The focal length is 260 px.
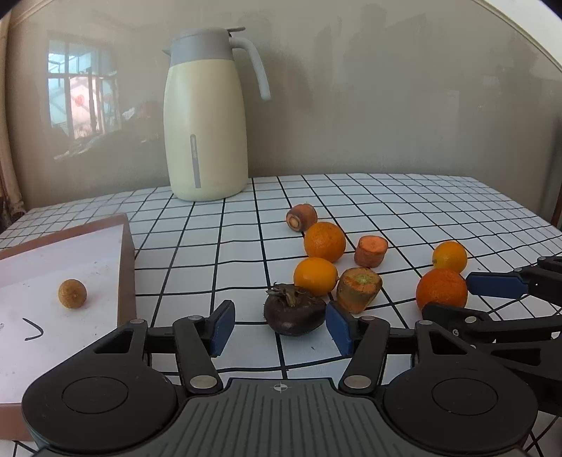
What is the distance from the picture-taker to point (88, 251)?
0.761 ft

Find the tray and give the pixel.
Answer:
(126, 246)

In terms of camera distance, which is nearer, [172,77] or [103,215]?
[172,77]

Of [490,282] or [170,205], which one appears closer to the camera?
[490,282]

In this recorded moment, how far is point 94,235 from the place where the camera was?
0.234m

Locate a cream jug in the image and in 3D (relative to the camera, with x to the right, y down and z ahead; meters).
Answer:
(207, 116), at (-0.102, -0.177, 0.328)

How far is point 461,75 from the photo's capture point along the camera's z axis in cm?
44.1

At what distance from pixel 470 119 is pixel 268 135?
53.4 cm

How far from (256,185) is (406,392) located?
0.426 meters

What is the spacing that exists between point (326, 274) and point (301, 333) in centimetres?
5.1

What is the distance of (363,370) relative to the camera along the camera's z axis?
0.066 m

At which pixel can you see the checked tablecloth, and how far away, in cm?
(404,197), 40.1 cm

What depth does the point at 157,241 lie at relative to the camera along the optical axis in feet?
0.944

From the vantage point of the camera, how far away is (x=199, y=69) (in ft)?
0.974

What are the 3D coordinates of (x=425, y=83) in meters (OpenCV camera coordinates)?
(0.333, -0.367, 0.453)

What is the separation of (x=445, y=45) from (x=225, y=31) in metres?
0.518

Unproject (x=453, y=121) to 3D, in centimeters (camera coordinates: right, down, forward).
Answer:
(43.3, -30.5, 50.1)

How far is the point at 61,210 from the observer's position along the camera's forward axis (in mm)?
400

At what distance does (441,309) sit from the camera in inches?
5.67

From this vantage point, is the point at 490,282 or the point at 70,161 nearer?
the point at 490,282
